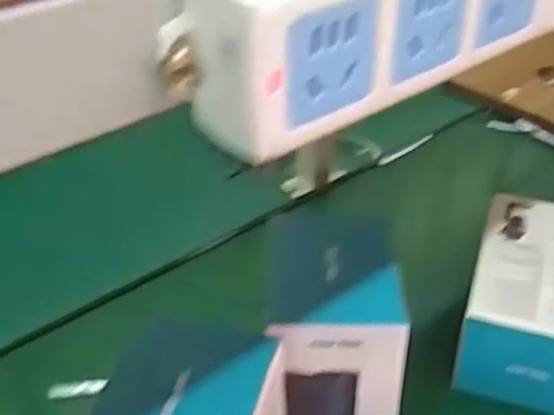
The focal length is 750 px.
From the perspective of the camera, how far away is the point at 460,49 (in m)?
0.248

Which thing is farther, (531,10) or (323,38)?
(531,10)

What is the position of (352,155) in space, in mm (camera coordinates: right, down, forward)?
(122, -84, 1201)

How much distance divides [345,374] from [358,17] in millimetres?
472

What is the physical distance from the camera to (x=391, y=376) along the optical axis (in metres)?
0.646

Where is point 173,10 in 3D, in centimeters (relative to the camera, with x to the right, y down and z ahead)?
(-2.8, -5.3, 20.4)

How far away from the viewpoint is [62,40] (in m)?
0.190

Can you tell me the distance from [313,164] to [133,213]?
0.996ft

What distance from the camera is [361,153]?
1204mm

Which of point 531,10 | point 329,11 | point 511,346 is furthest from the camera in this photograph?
point 511,346

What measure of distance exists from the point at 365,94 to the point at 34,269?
999 mm

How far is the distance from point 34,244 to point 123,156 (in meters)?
0.186

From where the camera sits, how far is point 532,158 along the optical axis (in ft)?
8.309

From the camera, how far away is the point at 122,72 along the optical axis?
0.204 metres

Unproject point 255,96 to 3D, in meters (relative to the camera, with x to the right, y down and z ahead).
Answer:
(-0.006, -0.029, 0.199)

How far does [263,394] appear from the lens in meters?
0.554

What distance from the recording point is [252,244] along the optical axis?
3.816ft

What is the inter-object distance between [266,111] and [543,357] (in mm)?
658

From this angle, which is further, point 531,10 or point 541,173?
point 541,173

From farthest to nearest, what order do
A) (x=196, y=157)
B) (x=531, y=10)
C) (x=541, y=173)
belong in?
(x=541, y=173) > (x=196, y=157) > (x=531, y=10)

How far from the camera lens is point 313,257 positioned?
1.204m

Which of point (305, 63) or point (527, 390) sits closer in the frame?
point (305, 63)

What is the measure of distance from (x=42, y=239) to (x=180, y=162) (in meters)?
0.242
